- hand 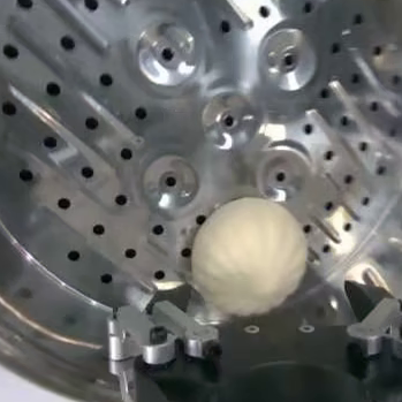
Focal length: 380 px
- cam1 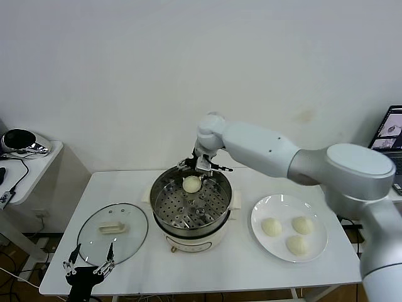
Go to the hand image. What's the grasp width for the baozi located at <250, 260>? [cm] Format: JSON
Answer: {"answer_cm": 7.7}
